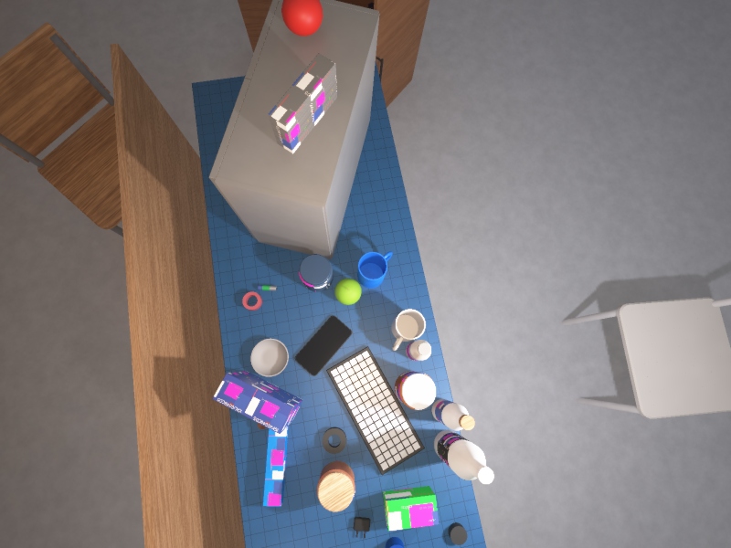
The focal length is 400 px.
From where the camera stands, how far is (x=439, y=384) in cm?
110.0

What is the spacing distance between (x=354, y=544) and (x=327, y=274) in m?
0.68

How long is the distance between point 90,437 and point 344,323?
59.95 inches

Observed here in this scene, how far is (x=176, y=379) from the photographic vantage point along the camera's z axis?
1088 mm

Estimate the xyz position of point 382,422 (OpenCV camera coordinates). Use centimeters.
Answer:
(4.4, 38.9, 105.9)

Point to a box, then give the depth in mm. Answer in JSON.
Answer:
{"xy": [258, 400], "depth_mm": 886}

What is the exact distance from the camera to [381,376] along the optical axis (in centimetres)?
108.4

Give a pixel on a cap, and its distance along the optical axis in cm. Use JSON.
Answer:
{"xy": [457, 533], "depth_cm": 100.0}

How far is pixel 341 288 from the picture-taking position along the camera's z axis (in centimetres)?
108.2

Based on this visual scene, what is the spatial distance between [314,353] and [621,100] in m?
2.40

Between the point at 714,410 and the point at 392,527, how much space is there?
4.564 ft

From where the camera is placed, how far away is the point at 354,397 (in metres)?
1.07

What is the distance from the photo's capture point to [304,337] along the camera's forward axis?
1.11 m

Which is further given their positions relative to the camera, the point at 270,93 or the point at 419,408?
the point at 419,408

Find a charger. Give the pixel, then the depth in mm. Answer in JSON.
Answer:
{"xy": [361, 525], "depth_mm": 1002}

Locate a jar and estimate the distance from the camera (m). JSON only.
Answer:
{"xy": [316, 272], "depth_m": 1.054}

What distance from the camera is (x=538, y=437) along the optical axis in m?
1.93

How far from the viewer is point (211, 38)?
2328 mm

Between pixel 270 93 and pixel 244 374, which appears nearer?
pixel 270 93

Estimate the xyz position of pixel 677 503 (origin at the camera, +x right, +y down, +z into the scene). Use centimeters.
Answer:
(145.8, 107.4, 188.8)

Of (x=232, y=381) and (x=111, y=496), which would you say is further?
(x=111, y=496)
